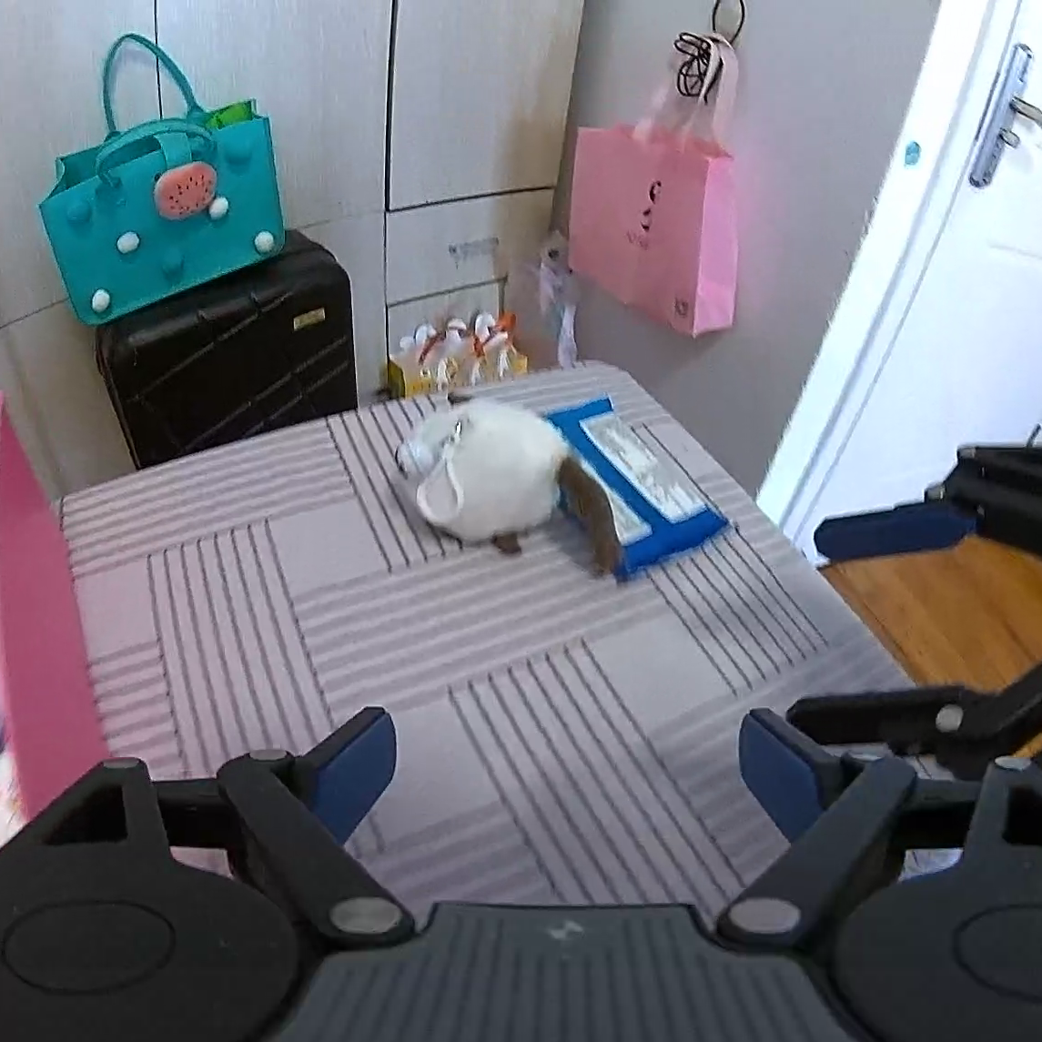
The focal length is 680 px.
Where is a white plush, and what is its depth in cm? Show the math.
Pixel: (478, 470)
Opposite edges: (408, 497), (565, 443)
Size in pixels = √((565 - 408)² + (497 - 443)²) = 166 px
Actual size ≈ 8.3 cm
Distance from the camera = focal length × actual size / size in pixels = 680 × 8.3 / 166 = 34.0 cm
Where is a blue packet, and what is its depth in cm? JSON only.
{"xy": [660, 510], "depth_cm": 37.9}
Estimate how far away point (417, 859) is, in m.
0.248
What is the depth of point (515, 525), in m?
0.348
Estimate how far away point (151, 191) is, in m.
0.594
